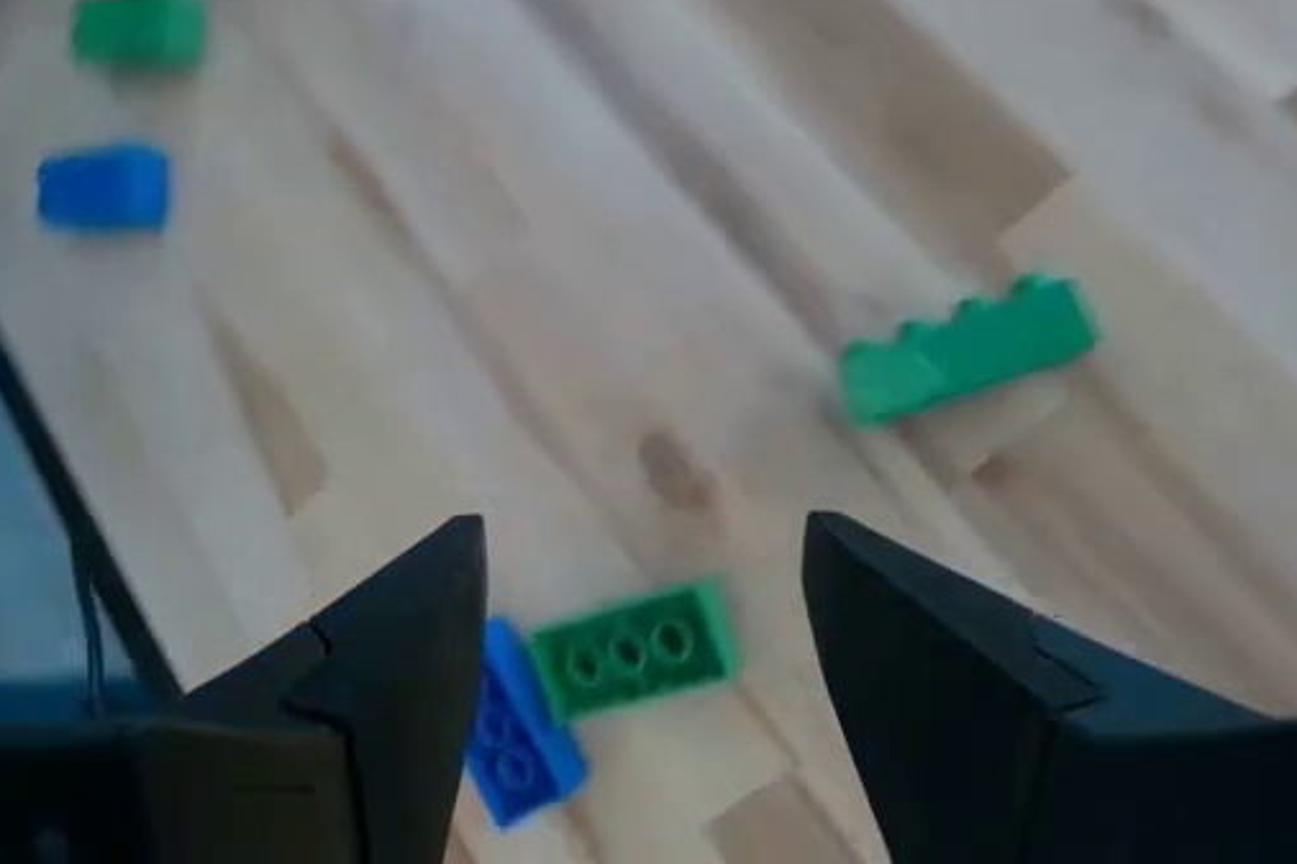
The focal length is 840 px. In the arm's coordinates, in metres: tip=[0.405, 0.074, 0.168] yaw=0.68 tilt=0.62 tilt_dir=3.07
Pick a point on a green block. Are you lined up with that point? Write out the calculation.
Green block: pixel (967, 349)
Spot straight below the gripper: (864, 486)
Error right in the picture ≈ 0.032 m
Error up in the picture ≈ 0.040 m
Picture right, in the arm's axes = (cos(yaw), sin(yaw)) = (cos(0.68), sin(0.68)) = (0.778, 0.629)
Picture up, in the arm's axes = (-sin(yaw), cos(yaw)) = (-0.629, 0.778)
Move = error right × picture right + error up × picture up = 0.032 × (0.778, 0.629) + 0.040 × (-0.629, 0.778) = (0.000, 0.051) m
Goal = tip + move = (0.405, 0.074) + (0.000, 0.051) = (0.405, 0.125) m
Length of the move = √(0.000² + 0.051²) = 0.051 m
Lined up (within 0.02 m)? 0.051 ≥ 0.02, so no
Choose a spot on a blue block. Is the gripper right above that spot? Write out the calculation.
Blue block: pixel (524, 724)
Spot straight below the gripper: (864, 486)
Error right in the picture ≈ -0.111 m
Error up in the picture ≈ -0.084 m
Picture right, in the arm's axes = (cos(yaw), sin(yaw)) = (cos(0.68), sin(0.68)) = (0.778, 0.629)
Picture up, in the arm's axes = (-sin(yaw), cos(yaw)) = (-0.629, 0.778)
Move = error right × picture right + error up × picture up = -0.111 × (0.778, 0.629) + (-0.084) × (-0.629, 0.778) = (-0.034, -0.135) m
Goal = tip + move = (0.405, 0.074) + (-0.034, -0.135) = (0.371, -0.061) m
Length of the move = √((-0.034)² + (-0.135)²) = 0.139 m
Lined up (within 0.02 m)? 0.139 ≥ 0.02, so no
